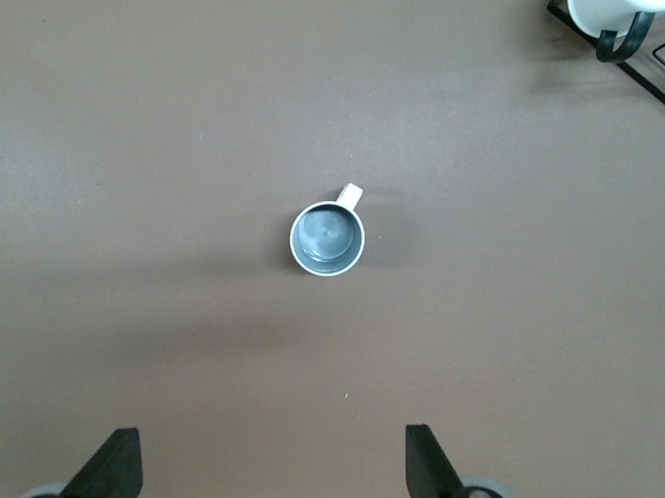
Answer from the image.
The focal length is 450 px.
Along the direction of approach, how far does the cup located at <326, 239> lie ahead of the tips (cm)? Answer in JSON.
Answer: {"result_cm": 42.0}
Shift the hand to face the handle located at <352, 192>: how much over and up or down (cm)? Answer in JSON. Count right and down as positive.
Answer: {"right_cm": 7.5, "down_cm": -10.9}
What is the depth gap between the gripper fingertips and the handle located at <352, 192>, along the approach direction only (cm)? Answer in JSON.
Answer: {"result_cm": 41.8}
